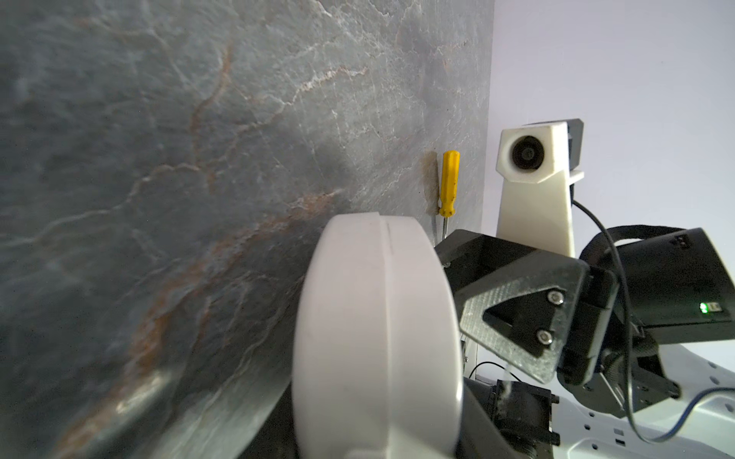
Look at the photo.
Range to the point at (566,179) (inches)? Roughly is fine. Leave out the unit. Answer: 6
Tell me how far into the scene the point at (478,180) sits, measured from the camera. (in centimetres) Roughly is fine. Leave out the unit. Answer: 50
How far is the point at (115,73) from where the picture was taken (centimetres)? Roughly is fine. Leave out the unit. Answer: 6
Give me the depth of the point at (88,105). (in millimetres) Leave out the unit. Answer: 60
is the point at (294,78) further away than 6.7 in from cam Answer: no
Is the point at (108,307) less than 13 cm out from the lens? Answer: yes
